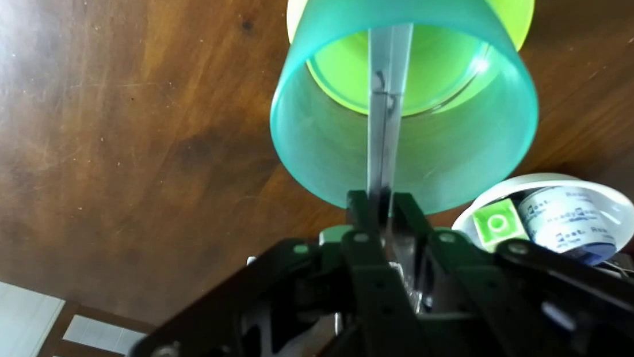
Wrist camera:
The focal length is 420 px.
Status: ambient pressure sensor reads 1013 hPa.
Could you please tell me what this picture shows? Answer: A black gripper is positioned by a translucent teal cup on a brown wooden surface, with a white bowl of small items nearby.
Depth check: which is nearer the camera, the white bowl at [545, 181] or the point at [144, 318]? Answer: white bowl at [545, 181]
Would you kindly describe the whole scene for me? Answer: The view looks down on a dark brown wooden surface, with a black gripper reaching in from the bottom edge. A translucent teal cup with something yellow-green behind or inside it is near the top, and a white bowl on the right holds a small green and white block and a cylindrical item with a printed label. Some pale, flat shapes are visible in the bottom left corner.
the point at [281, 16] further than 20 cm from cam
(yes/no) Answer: Yes
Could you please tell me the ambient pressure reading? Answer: The ambient pressure reading is 1013 hPa.
